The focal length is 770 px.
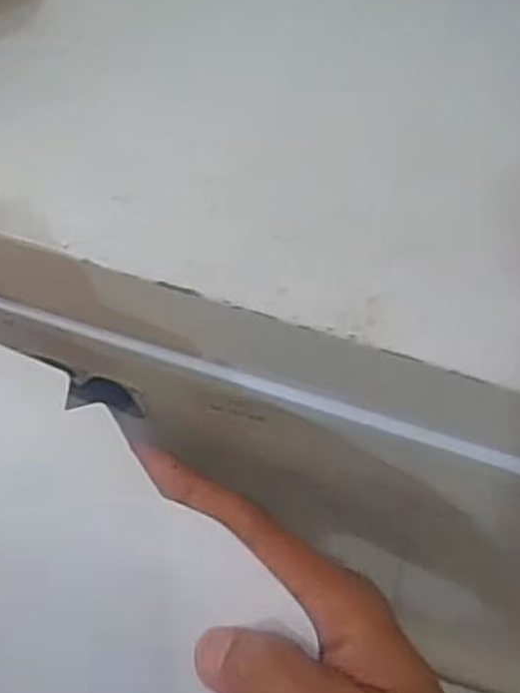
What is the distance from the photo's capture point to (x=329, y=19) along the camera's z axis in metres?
0.347

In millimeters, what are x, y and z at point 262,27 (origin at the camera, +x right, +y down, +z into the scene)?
(2, -144, 339)

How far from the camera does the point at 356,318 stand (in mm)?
290

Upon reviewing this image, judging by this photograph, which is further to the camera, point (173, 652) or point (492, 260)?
point (492, 260)

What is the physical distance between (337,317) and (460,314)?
0.048 m

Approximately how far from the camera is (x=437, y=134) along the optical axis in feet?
1.074

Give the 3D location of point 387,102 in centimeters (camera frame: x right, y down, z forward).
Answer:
(5.5, -10.5, 33.1)

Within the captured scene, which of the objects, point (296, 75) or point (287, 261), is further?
point (296, 75)

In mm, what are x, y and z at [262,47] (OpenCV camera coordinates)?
(2, -133, 335)

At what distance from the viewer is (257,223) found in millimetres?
297

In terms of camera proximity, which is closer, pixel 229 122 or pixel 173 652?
pixel 173 652

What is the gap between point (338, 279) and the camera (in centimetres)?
29.4

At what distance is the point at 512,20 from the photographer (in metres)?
0.358

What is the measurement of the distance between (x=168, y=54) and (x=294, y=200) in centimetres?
9.0

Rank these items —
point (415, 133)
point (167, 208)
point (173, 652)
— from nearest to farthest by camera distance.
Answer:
point (173, 652) < point (167, 208) < point (415, 133)

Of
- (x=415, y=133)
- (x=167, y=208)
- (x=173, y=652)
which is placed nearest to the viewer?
(x=173, y=652)

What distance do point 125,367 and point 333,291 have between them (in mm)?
120

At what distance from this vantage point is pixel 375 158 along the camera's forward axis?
31.7cm

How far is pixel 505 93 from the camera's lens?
0.337 meters

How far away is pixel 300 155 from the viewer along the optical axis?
0.313m

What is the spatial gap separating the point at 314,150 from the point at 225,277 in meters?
0.071

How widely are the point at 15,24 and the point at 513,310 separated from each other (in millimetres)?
238
